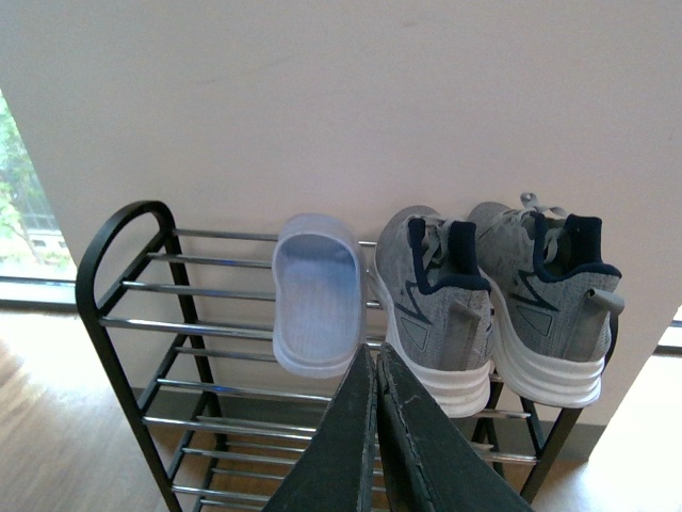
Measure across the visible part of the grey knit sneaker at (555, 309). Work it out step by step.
True span ≈ 18.5 cm
Edge pixels: (536, 199), (573, 407)
Span in the image = √((573 − 536)² + (407 − 199)²) = 211 px
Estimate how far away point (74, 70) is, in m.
0.479
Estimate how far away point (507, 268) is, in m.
0.363
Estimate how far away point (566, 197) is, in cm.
51.4
